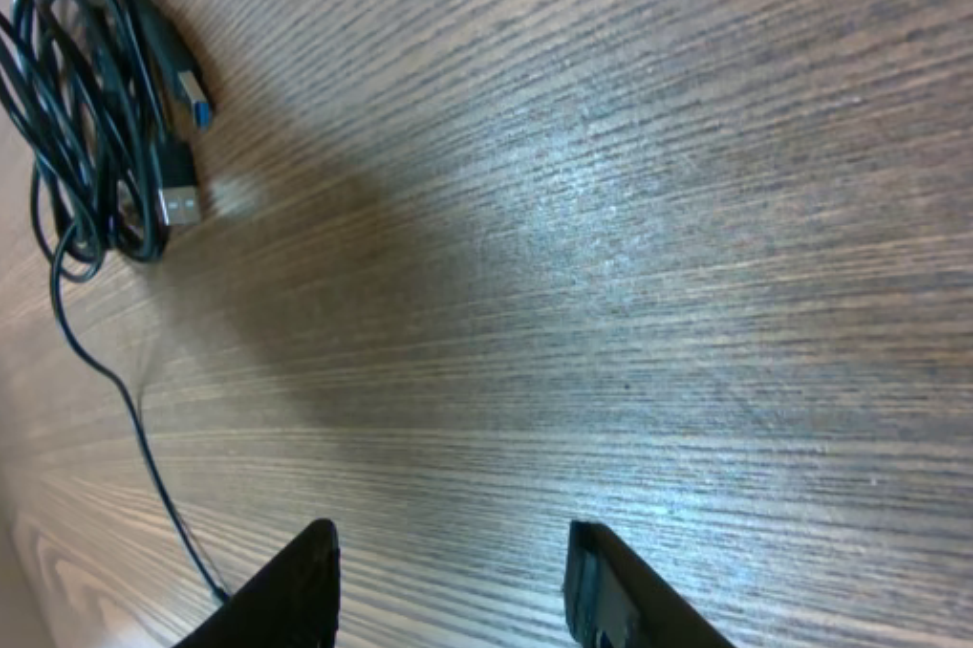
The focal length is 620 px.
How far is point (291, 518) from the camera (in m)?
0.248
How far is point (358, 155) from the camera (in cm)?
16.4
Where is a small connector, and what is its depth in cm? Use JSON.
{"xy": [172, 153], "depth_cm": 21.7}
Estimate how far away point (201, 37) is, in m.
0.198
